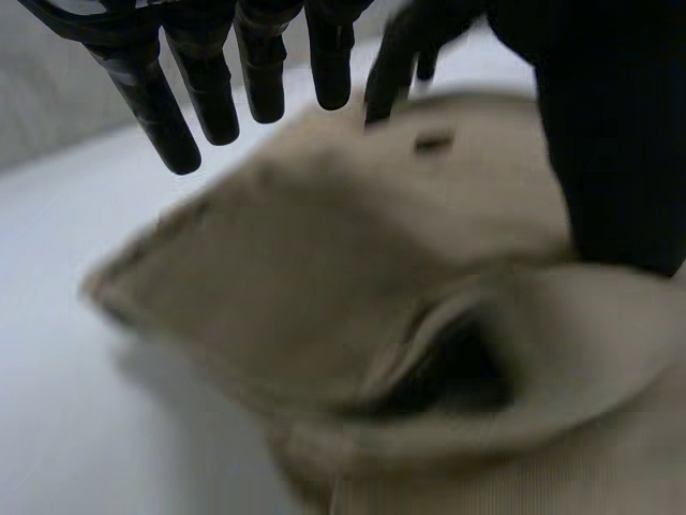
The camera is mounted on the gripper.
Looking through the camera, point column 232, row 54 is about 26.7 in away.
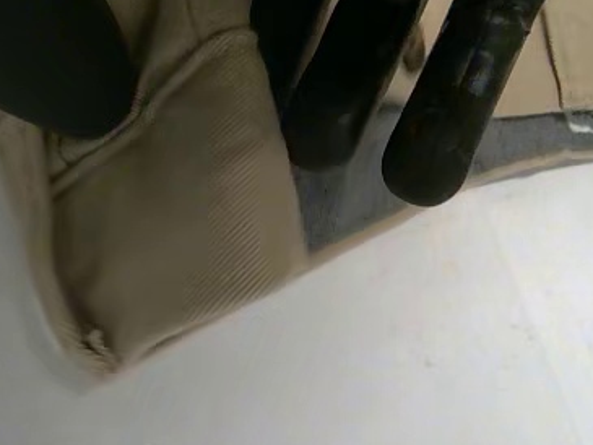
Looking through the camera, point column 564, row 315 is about 9.2 in away.
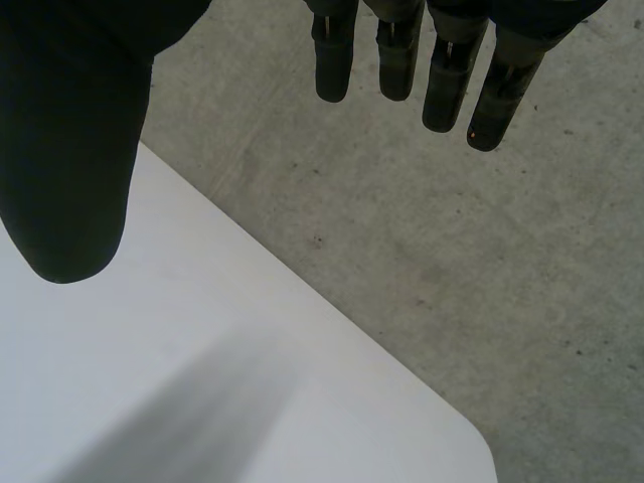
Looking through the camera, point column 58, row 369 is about 11.9 in away.
